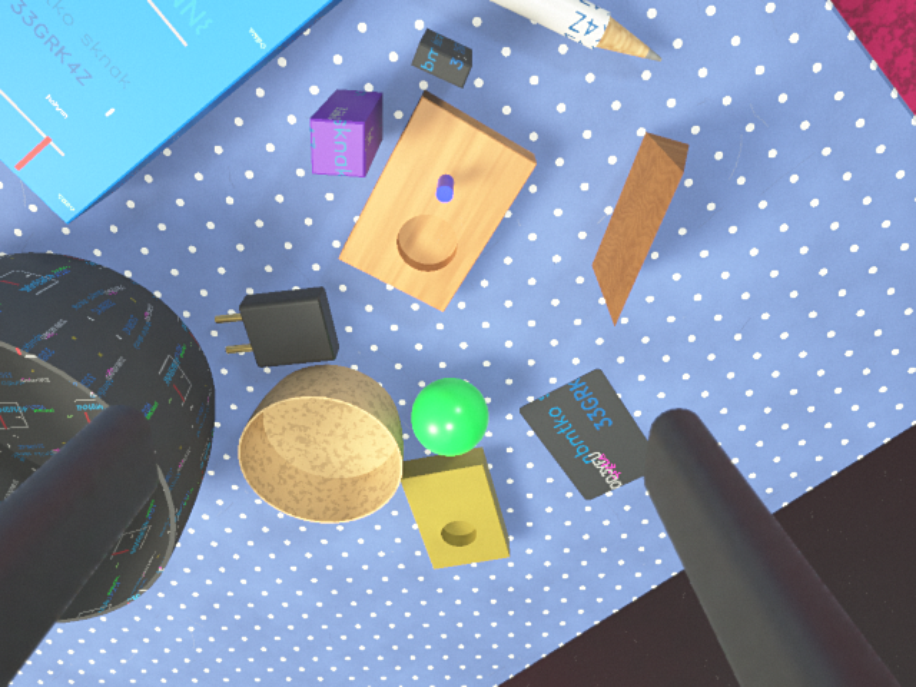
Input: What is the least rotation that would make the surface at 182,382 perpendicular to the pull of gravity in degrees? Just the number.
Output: 84
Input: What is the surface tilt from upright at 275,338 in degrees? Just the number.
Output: 90
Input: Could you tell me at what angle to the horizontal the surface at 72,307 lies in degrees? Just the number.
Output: 86
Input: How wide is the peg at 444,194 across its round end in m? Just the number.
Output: 0.008
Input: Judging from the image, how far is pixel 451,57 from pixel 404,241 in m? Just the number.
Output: 0.103
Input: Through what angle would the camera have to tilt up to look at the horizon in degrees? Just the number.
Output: 60
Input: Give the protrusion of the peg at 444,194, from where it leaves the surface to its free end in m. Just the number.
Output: 0.017
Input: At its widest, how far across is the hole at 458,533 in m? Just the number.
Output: 0.023
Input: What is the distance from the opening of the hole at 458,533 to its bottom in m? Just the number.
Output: 0.009
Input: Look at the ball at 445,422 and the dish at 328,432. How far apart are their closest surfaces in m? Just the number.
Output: 0.008
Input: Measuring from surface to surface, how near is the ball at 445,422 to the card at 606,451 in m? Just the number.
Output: 0.025
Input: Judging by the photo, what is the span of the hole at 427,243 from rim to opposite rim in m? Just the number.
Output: 0.030
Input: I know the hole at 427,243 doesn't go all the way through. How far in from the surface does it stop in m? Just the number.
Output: 0.009
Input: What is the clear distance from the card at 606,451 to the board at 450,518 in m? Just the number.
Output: 0.032
